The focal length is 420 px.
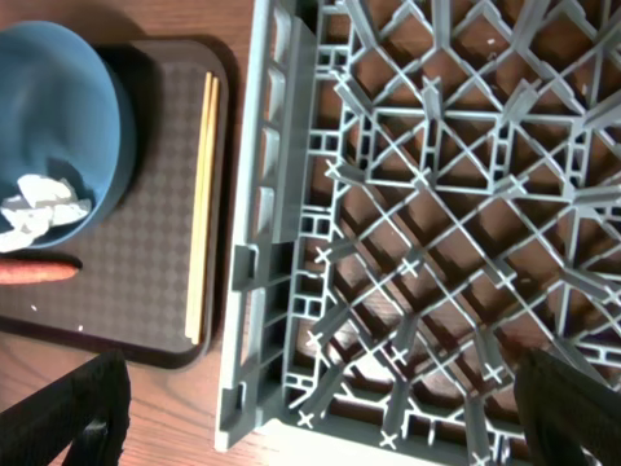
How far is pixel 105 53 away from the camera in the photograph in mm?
407

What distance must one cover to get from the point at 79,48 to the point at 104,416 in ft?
1.271

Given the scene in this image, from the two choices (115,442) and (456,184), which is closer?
(115,442)

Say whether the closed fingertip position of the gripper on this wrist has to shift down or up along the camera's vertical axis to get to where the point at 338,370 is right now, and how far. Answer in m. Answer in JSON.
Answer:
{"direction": "down", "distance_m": 0.076}

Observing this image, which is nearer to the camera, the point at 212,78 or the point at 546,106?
the point at 546,106

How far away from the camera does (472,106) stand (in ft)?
1.001

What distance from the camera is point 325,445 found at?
33.4 centimetres

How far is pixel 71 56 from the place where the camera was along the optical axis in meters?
0.394

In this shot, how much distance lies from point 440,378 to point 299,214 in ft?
0.567

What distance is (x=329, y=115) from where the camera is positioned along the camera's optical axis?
1.121 feet

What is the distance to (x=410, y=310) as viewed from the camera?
0.334 m

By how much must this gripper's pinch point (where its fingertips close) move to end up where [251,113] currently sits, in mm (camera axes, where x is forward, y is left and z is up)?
(169, 40, 109)

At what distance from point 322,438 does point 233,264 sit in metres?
0.166

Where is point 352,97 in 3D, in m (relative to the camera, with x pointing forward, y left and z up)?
(0.271, -0.028, 0.088)

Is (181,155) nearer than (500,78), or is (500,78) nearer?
(500,78)

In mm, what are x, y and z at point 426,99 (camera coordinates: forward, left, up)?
(252, -71, 82)

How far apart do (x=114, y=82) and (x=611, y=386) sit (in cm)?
44.6

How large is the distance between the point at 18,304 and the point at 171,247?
207 mm

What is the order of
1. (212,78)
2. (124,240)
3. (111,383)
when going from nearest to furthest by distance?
(111,383) → (212,78) → (124,240)

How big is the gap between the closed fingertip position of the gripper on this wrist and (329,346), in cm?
27.0

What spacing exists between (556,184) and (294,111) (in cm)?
19.6

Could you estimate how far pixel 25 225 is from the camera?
1.271 ft

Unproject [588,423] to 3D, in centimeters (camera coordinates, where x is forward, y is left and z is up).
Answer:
(7.1, -4.9, -3.4)

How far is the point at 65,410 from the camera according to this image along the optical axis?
0.073 metres

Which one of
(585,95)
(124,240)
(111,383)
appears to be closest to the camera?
(111,383)

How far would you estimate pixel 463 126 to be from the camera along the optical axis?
307mm

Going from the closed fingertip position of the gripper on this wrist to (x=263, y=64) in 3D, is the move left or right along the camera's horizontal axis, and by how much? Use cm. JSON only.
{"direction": "left", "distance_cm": 3.3}
